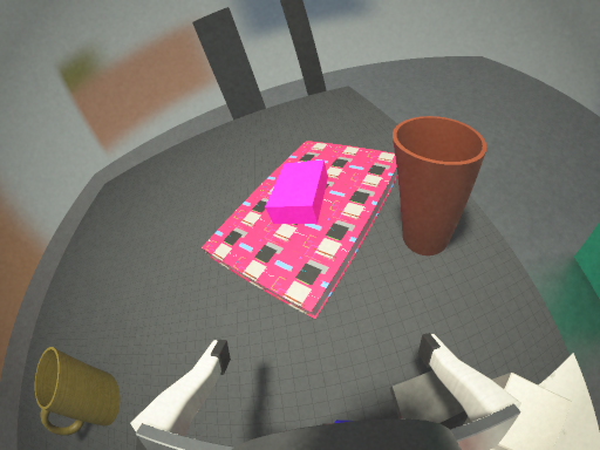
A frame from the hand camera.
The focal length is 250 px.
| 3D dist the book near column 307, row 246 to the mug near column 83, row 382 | 26.6 cm |
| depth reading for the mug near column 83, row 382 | 13.5 cm |
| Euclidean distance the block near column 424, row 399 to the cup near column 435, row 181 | 13.7 cm |
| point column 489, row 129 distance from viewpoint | 159.8 cm |
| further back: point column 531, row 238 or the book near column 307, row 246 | Point column 531, row 238 |
